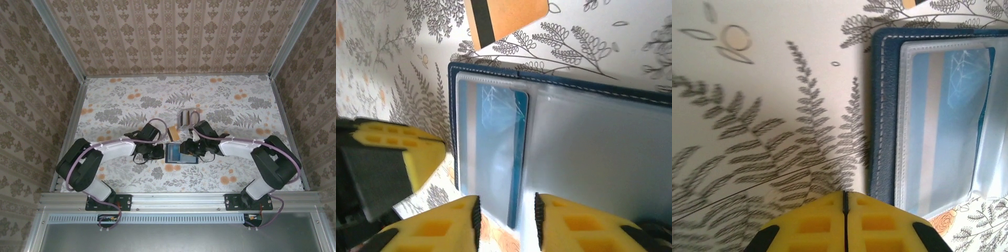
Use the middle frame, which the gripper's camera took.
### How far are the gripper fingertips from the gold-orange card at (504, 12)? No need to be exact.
The fingertips are 4 in from the gold-orange card at (504, 12).

